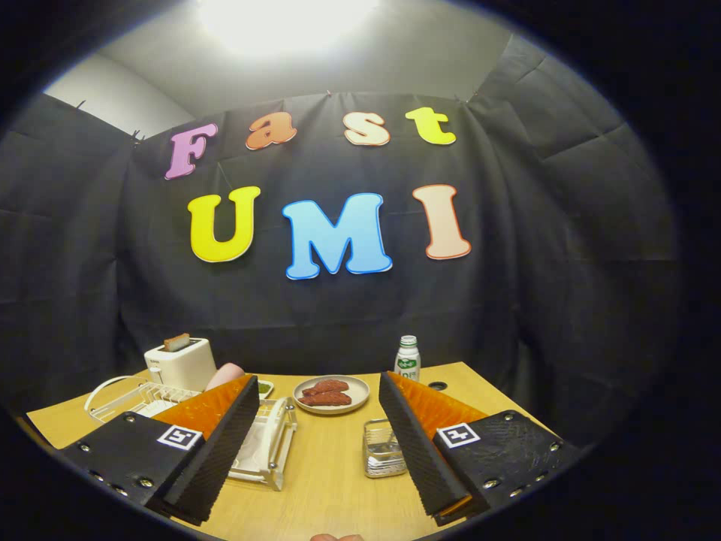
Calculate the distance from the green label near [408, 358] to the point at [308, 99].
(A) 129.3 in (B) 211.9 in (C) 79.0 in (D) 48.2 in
(D)
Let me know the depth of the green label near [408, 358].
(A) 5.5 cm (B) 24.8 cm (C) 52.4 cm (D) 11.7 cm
(C)
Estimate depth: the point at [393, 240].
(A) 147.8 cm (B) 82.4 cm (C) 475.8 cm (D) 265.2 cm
(B)
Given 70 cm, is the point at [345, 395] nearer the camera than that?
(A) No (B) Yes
(B)
